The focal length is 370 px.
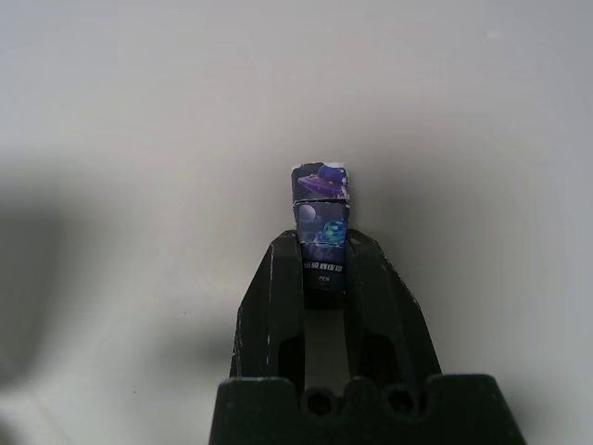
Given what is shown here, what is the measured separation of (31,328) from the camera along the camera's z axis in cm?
11.4

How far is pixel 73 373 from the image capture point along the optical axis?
0.366 feet

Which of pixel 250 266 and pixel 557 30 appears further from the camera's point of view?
pixel 557 30

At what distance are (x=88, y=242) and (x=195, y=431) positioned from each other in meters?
0.070

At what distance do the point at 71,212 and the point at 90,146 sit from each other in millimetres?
25

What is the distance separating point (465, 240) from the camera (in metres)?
0.124

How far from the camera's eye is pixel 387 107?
0.135m

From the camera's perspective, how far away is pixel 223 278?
0.393ft

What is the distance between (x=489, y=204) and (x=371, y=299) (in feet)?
0.229

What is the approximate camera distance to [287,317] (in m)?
0.083

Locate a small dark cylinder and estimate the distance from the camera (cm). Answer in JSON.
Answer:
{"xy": [321, 233], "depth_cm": 10.9}

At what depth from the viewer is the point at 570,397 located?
4.44 inches

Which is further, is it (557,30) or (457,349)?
(557,30)

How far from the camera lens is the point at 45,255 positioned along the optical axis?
0.121m

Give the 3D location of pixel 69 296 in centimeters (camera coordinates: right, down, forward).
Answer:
(-7.2, 2.4, 11.7)

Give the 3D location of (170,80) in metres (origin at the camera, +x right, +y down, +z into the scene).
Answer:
(-0.045, -0.053, 0.137)

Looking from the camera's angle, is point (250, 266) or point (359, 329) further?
point (250, 266)

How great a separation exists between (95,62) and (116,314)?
0.094 m
